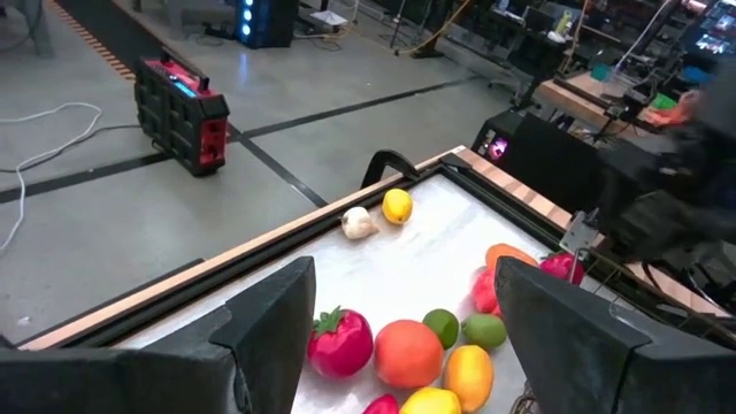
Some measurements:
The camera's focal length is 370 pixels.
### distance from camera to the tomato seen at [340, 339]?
37.8 centimeters

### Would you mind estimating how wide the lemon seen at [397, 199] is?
5.1 centimeters

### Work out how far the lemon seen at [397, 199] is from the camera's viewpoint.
63.0 centimeters

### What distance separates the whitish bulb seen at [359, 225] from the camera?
56.7 centimeters

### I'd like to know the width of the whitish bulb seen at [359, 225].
4.6 centimeters

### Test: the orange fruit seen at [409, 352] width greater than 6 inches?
no

